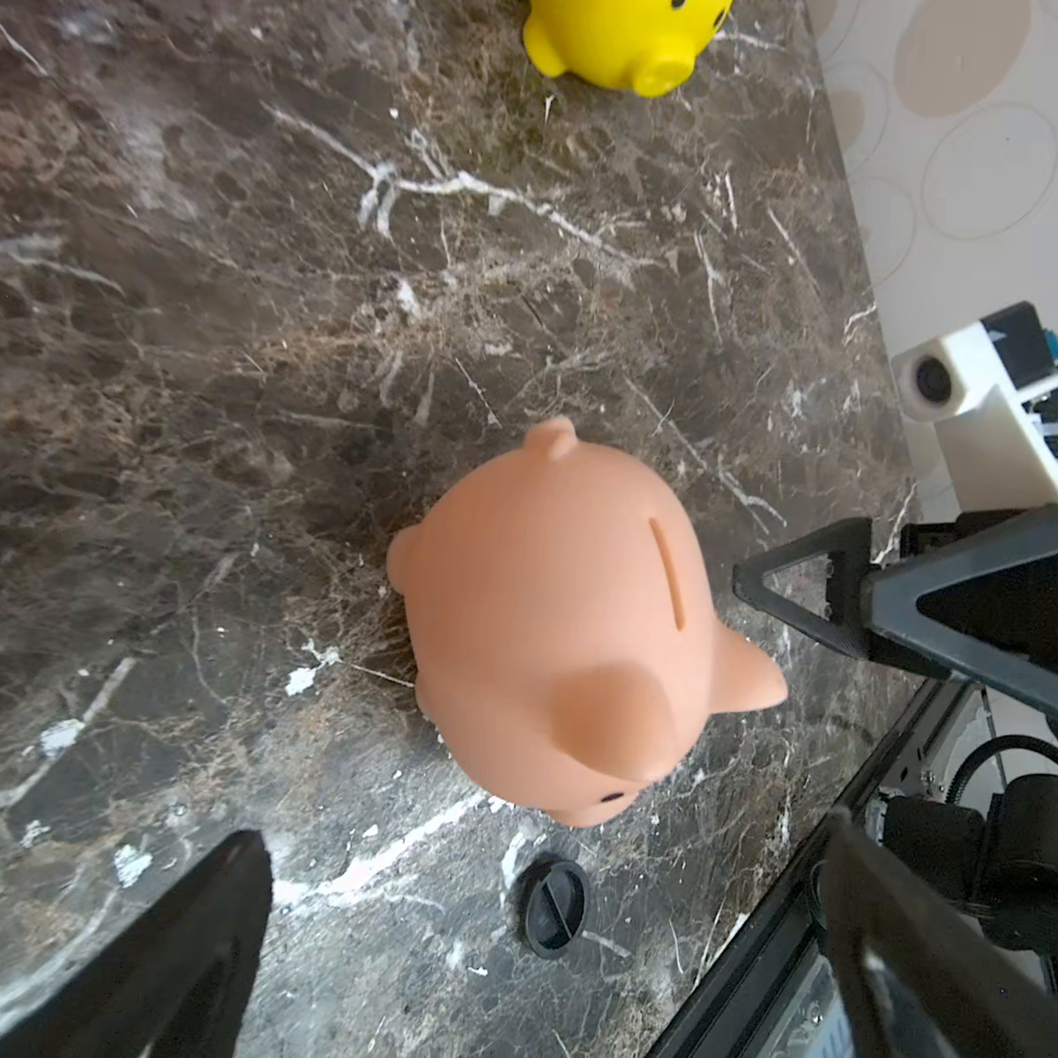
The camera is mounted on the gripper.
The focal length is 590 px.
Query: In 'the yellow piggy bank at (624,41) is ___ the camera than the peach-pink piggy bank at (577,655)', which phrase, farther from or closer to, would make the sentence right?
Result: Farther from
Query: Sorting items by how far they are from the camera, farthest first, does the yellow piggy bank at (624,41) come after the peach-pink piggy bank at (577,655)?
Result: No
